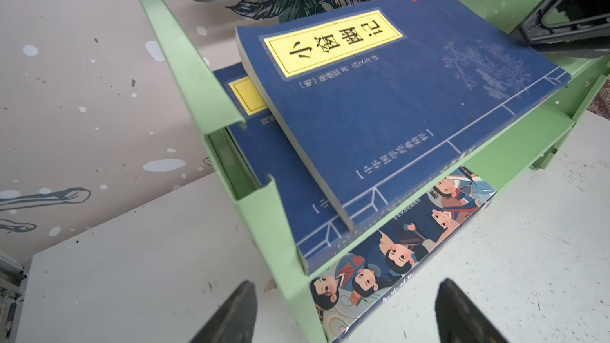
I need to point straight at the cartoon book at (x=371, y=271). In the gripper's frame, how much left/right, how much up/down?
Right 1.1 inches, down 5.1 inches
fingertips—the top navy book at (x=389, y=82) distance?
4.4 inches
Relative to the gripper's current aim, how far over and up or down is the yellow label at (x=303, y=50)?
Left 1.0 inches, up 2.3 inches
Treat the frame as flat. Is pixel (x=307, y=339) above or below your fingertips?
Below
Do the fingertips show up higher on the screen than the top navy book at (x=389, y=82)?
Nope
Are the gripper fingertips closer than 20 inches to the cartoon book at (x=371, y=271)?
Yep
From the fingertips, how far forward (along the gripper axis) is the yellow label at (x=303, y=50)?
4.5 inches
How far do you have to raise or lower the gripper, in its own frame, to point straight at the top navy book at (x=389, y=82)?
Up 1.7 inches
